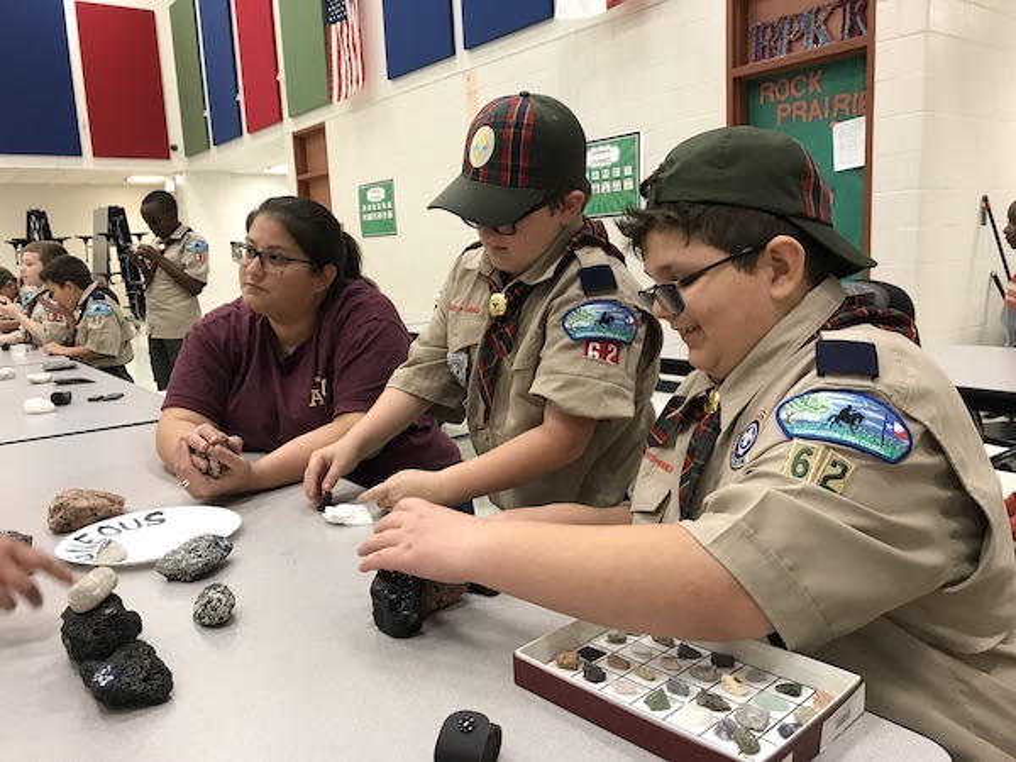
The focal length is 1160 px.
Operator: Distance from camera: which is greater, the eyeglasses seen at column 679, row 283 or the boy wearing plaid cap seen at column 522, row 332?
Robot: the boy wearing plaid cap
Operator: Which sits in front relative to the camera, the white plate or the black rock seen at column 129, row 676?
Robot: the black rock
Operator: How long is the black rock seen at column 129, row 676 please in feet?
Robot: 0.3 ft
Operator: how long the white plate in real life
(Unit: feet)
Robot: 0.8 ft
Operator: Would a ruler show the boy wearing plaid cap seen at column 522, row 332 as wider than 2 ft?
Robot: no
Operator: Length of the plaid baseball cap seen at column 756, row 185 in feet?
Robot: 0.8 ft
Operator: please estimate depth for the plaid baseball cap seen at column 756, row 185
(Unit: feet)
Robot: 3.9 ft
